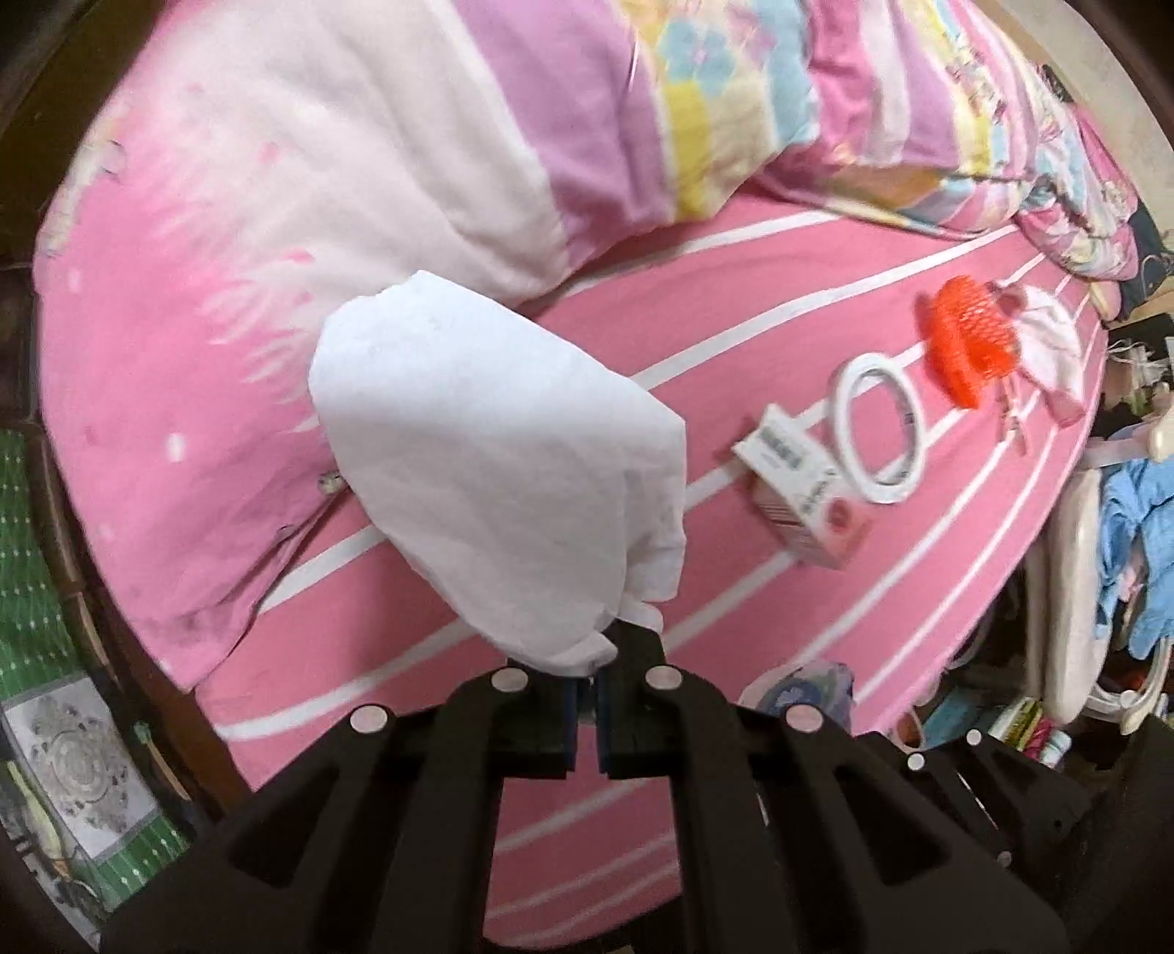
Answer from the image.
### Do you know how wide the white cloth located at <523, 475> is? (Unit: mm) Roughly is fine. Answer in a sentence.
The real width of the white cloth located at <523, 475> is roughly 55 millimeters.

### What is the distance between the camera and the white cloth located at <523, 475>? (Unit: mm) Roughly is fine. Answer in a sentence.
The range from the camera to the white cloth located at <523, 475> is 83 millimeters.

